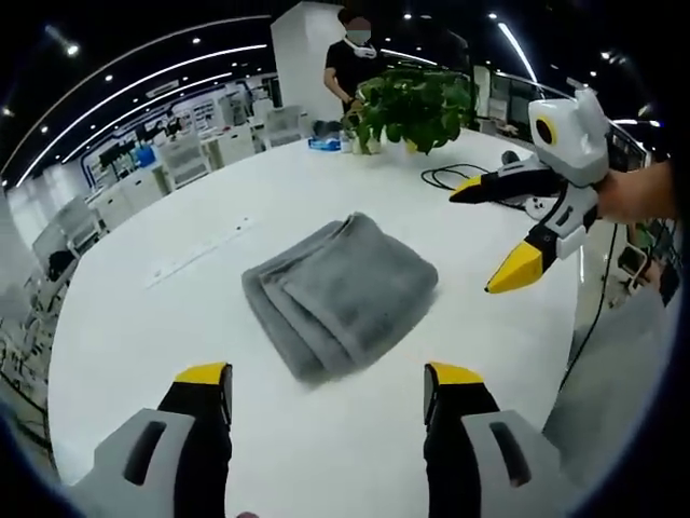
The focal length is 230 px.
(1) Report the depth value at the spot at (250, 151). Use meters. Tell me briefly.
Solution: 2.301 meters.
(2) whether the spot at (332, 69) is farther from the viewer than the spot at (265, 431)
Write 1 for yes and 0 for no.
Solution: 1
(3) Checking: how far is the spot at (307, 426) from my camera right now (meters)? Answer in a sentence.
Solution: The depth is 0.177 meters.
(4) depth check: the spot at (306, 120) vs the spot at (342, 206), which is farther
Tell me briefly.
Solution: Probably the spot at (306, 120).
